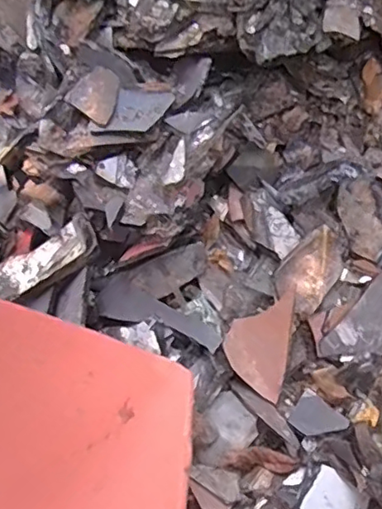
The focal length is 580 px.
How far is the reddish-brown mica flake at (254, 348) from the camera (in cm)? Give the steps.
Edge pixels: (289, 291), (271, 403)
Physical span ≈ 12.1 cm
Span in the image = √((289 − 271)² + (403 − 291)²) = 113 px
Distance = focal length × physical span ÷ span in the image = 580 × 12.1 ÷ 113 = 62.1 cm
